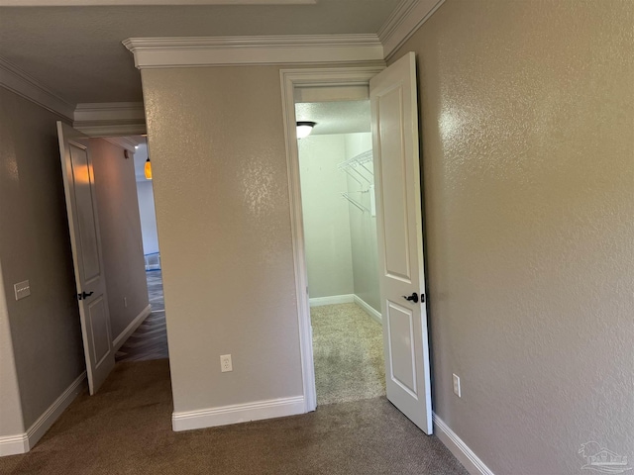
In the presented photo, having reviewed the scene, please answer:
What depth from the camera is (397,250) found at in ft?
7.64

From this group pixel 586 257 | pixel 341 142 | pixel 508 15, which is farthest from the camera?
pixel 341 142

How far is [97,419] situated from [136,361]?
1068 millimetres

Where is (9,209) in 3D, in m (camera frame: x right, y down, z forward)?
(-1.95, -0.18, 2.42)

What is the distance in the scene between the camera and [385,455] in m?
2.11

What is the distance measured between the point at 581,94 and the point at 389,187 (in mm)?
1256

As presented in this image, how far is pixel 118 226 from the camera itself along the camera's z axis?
14.7ft

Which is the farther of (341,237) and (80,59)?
(341,237)

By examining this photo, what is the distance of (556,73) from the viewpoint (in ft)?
4.05

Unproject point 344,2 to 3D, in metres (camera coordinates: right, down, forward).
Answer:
(0.14, -1.23, 2.00)

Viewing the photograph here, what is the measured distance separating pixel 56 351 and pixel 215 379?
4.30 feet

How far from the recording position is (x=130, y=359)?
380 centimetres

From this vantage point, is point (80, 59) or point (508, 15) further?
point (80, 59)

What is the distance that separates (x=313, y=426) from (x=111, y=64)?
2.72m

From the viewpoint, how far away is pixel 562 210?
1254 mm

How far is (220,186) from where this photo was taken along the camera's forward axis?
2430 mm

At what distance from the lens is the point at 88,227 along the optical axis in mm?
3260

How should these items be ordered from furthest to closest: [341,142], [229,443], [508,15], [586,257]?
[341,142] > [229,443] > [508,15] > [586,257]

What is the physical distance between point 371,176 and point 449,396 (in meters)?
2.93

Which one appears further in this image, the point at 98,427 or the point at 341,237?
the point at 341,237

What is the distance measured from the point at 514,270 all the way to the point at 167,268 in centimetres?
196

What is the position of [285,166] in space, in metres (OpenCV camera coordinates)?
(-0.20, -0.46, 2.47)

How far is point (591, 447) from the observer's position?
4.01 ft
